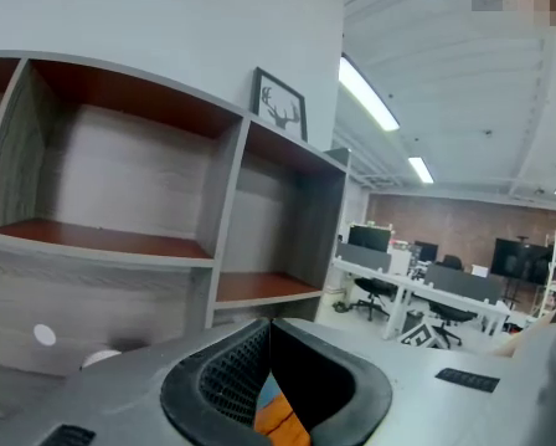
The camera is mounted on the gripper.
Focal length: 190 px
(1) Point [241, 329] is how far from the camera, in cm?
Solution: 9.3
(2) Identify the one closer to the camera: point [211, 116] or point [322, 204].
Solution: point [211, 116]
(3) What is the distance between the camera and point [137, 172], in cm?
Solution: 26.9
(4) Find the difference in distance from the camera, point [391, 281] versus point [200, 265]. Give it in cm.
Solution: 166.7
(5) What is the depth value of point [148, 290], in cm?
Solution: 29.9
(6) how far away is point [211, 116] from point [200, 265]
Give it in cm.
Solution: 21.6
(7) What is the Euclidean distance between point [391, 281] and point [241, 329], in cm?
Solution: 229.9
